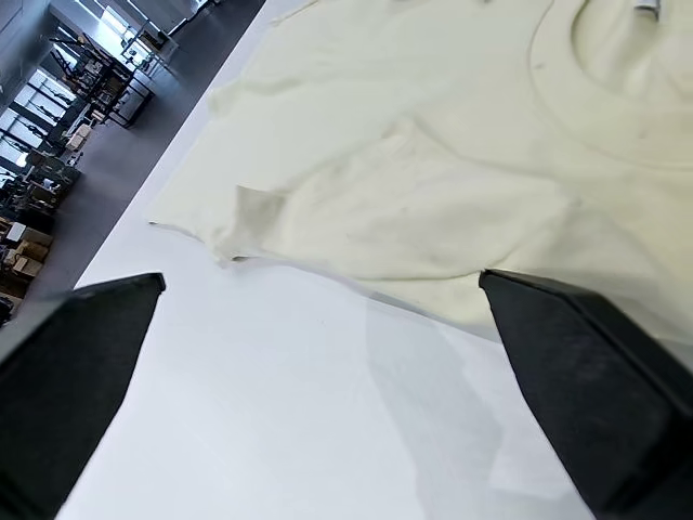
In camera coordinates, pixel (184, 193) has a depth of 37.9 centimeters.
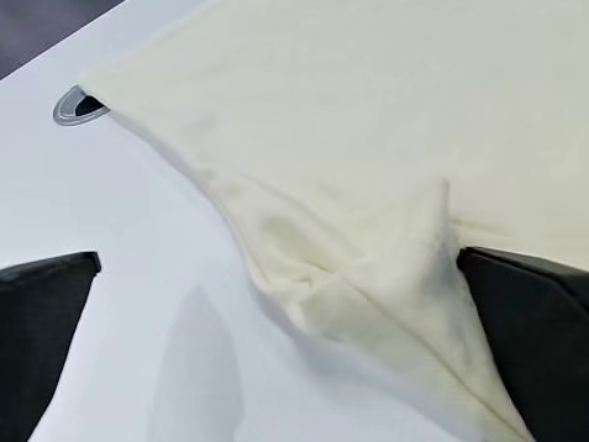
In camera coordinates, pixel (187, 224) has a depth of 16.6 centimeters.
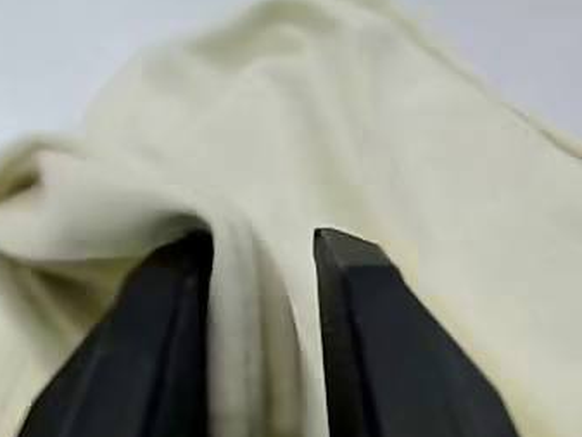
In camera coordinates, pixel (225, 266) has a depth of 7.1 centimeters.
